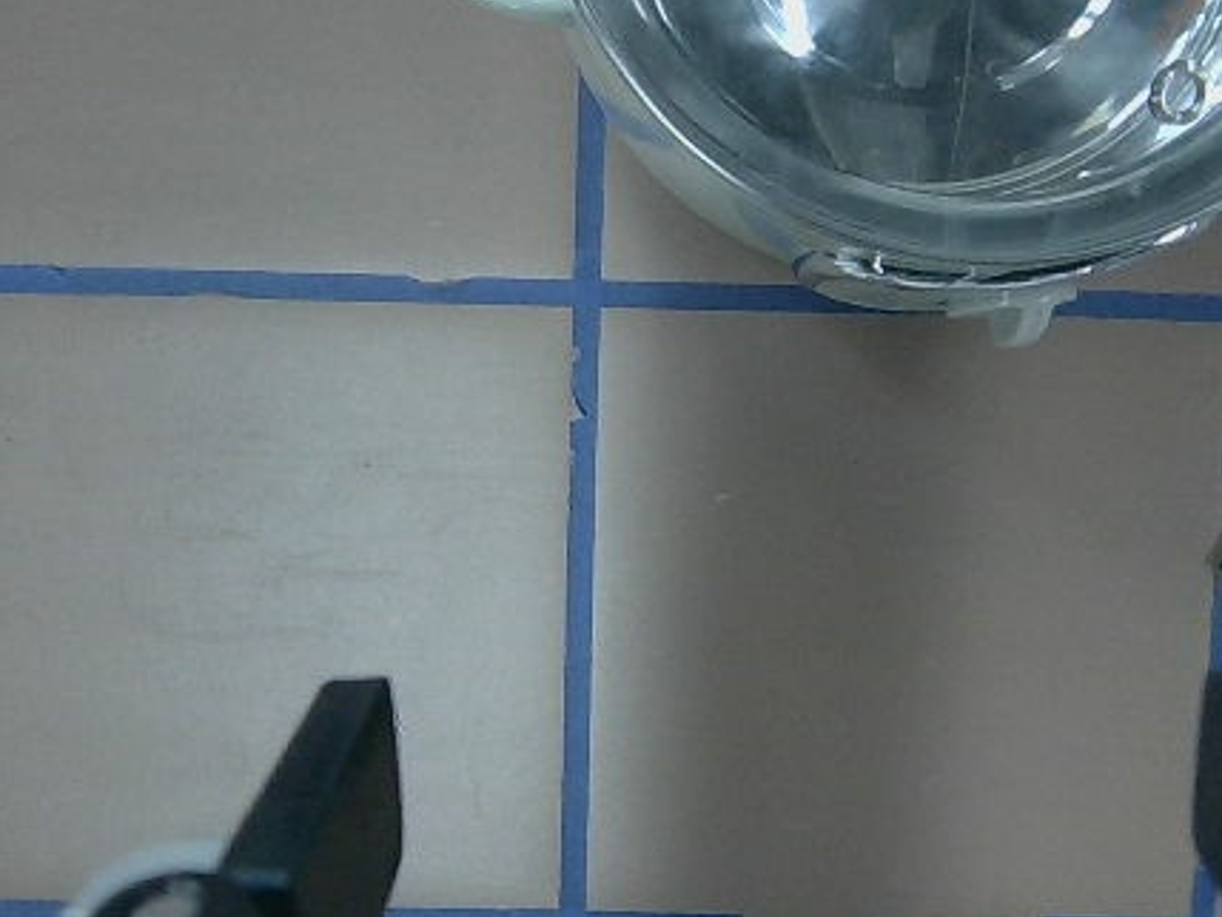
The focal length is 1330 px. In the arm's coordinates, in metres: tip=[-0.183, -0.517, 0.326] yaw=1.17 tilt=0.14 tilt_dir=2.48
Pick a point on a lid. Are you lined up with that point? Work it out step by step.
Lid: at (955, 75)
Spot straight below the gripper: (719, 435)
Offset right in the image ≈ 0.069 m
Offset up in the image ≈ 0.114 m
Image right, in the arm's axes = (cos(yaw), sin(yaw)) = (cos(1.17), sin(1.17)) = (0.390, 0.921)
Image up, in the arm's axes = (-sin(yaw), cos(yaw)) = (-0.921, 0.390)
Move = offset right · image right + offset up · image up = 0.069 · (0.390, 0.921) + 0.114 · (-0.921, 0.390) = (-0.078, 0.108) m
Target = tip + move = (-0.183, -0.517) + (-0.078, 0.108) = (-0.261, -0.409) m
Distance to move = √((-0.078)² + 0.108²) = 0.133 m
Lined up (within 0.02 m)? 0.133 ≥ 0.02, so no
